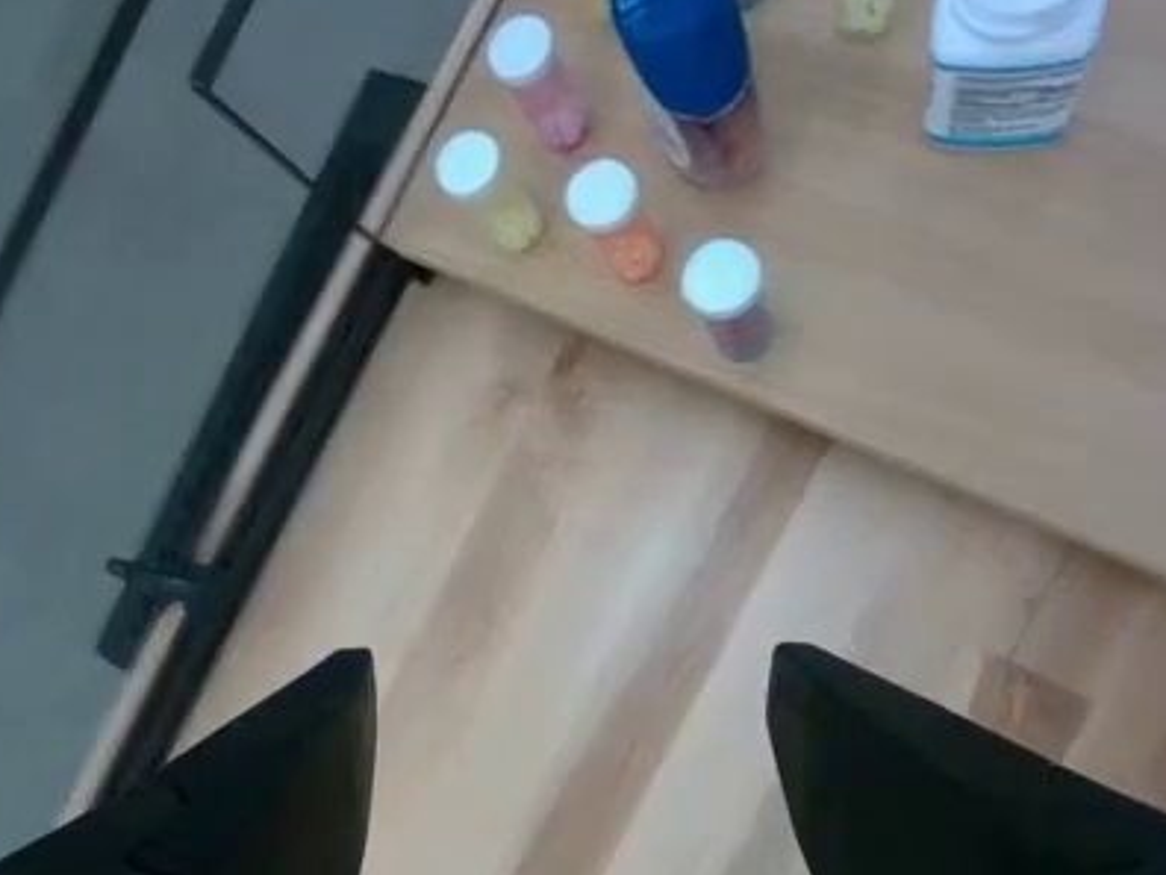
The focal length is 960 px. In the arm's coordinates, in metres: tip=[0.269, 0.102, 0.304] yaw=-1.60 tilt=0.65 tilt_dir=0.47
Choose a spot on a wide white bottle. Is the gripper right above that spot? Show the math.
Wide white bottle: pixel (1014, 30)
Where the gripper would land: (772, 720)
Offset right in the picture ≈ 0.096 m
Offset up in the picture ≈ 0.205 m
Picture right, in the arm's axes = (cos(yaw), sin(yaw)) = (cos(-1.60), sin(-1.60)) = (-0.029, -1.000)
Picture up, in the arm's axes = (-sin(yaw), cos(yaw)) = (1.000, -0.029)
Move = offset right × picture right + offset up × picture up = 0.096 × (-0.029, -1.000) + 0.205 × (1.000, -0.029) = (0.202, -0.102) m
New position = tip + move = (0.269, 0.102) + (0.202, -0.102) = (0.471, 0.000) m
Length of the move = √(0.202² + (-0.102)²) = 0.226 m
Lined up (within 0.02 m)? 0.226 ≥ 0.02, so no
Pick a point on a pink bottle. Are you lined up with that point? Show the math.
Pink bottle: pixel (522, 60)
Where the gripper would land: (772, 720)
Offset right in the picture ≈ -0.067 m
Offset up in the picture ≈ 0.249 m
Picture right, in the arm's axes = (cos(yaw), sin(yaw)) = (cos(-1.60), sin(-1.60)) = (-0.029, -1.000)
Picture up, in the arm's axes = (-sin(yaw), cos(yaw)) = (1.000, -0.029)
Move = offset right × picture right + offset up × picture up = -0.067 × (-0.029, -1.000) + 0.249 × (1.000, -0.029) = (0.251, 0.060) m
New position = tip + move = (0.269, 0.102) + (0.251, 0.060) = (0.520, 0.162) m
Length of the move = √(0.251² + 0.060²) = 0.258 m
Lined up (within 0.02 m)? 0.258 ≥ 0.02, so no
